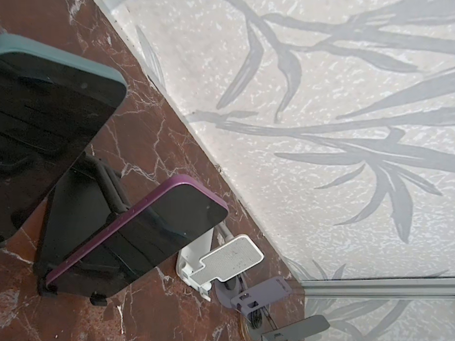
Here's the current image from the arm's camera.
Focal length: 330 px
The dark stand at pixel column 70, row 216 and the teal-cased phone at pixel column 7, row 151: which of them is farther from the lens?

The dark stand.

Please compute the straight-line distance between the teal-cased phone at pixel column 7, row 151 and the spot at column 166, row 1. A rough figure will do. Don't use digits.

Thirteen inches.

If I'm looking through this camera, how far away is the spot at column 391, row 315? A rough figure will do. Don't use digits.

Thirty-three inches.

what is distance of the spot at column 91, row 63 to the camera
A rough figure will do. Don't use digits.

Five inches.

